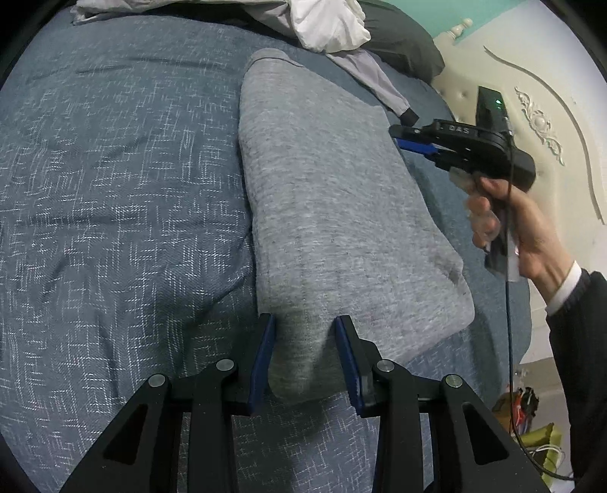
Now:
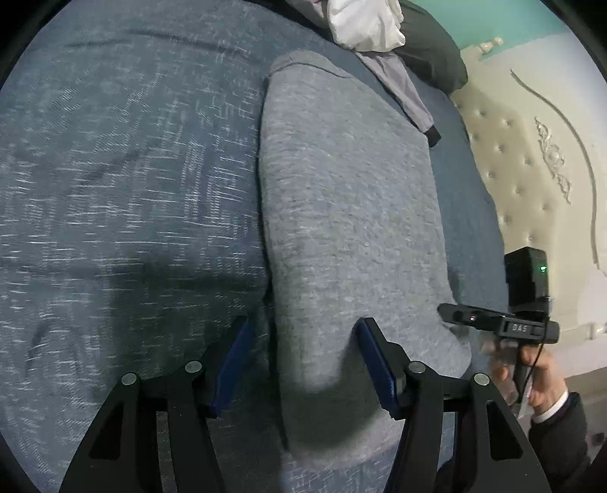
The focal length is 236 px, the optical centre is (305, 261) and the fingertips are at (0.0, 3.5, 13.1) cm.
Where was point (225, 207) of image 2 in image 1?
[212, 170]
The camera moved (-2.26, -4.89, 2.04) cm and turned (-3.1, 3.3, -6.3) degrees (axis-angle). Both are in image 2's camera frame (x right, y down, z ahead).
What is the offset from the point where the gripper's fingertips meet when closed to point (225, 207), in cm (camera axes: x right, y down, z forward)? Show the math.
In image 1: (212, 170)
Lens distortion: too large to triangulate
Estimated depth ≈ 11.8 cm
Right of the camera ≈ -4.2 cm
Down from the camera ≈ -2.9 cm
From the fingertips = (right, down, depth) − fingertips = (-4.2, -2.9, 11.8) − (0.0, 3.5, 13.1) = (-4.2, -6.4, -1.3) cm
Would the fingertips close on that exact spot? no
